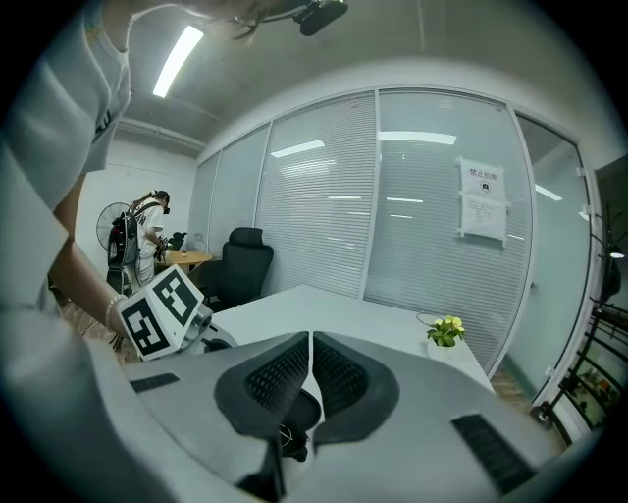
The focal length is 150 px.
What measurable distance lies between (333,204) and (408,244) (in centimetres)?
54.3

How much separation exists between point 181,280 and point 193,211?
116.64 inches

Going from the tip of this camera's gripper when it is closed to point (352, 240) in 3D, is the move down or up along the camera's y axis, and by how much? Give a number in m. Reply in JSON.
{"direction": "up", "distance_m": 0.150}

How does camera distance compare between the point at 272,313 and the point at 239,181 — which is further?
the point at 239,181

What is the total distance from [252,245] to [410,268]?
116.0 centimetres

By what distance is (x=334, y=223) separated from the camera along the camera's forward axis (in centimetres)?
98.0

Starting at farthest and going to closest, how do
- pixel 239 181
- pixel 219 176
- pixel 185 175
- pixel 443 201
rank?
pixel 185 175, pixel 219 176, pixel 239 181, pixel 443 201

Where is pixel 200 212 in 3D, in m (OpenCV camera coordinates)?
(-1.832, -0.690, 2.004)

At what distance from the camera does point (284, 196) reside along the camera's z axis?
1175mm

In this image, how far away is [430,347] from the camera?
1.215ft

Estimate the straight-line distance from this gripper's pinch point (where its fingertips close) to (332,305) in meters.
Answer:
0.713

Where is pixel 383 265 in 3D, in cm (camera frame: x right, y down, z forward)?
(42.0, 6.3, 85.4)

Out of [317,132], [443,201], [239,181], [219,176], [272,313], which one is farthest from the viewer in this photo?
[219,176]

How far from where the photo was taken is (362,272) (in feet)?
2.937

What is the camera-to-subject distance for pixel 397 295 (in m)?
0.812

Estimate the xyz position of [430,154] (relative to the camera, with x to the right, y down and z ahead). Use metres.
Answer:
(0.713, -0.620, 0.668)

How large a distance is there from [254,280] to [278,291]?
0.221 meters

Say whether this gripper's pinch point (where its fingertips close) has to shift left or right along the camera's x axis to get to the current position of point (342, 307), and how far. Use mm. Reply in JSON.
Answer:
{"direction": "right", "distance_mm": 159}

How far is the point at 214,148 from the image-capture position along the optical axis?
1874mm

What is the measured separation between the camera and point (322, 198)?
3.325 ft

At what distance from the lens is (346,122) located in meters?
0.893

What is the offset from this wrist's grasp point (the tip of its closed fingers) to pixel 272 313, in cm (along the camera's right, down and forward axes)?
(-17.5, 20.1, 50.1)

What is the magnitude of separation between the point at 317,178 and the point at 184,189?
2.808m

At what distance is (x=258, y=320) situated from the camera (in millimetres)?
538

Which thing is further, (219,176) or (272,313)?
(219,176)

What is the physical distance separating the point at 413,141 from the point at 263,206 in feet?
4.203

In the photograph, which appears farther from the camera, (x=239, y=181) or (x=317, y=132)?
(x=239, y=181)
